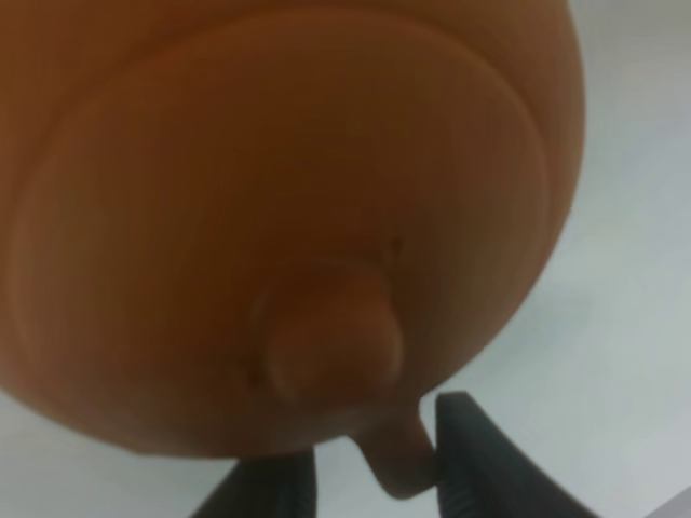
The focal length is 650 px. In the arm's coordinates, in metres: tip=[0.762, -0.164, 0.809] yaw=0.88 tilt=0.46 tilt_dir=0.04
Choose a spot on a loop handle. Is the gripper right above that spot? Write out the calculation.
Loop handle: at (394, 464)
Where the gripper would land: (368, 429)
Offset right in the picture ≈ 0.000 m
Offset up in the picture ≈ 0.008 m, after correcting for the viewing angle (in raw pixels, the point is below the landing spot)
Picture right, in the arm's axes = (cos(yaw), sin(yaw)) = (cos(0.88), sin(0.88)) = (0.637, 0.771)
Picture up, in the arm's axes = (-sin(yaw), cos(yaw)) = (-0.771, 0.637)
Move = offset right · picture right + offset up · picture up = 0.000 · (0.637, 0.771) + 0.008 · (-0.771, 0.637) = (-0.006, 0.005) m
Target = tip + move = (0.762, -0.164) + (-0.006, 0.005) = (0.756, -0.159) m
Length of the move = √((-0.006)² + 0.005²) = 0.008 m
Lined up (within 0.02 m)? 0.008 < 0.02, so yes
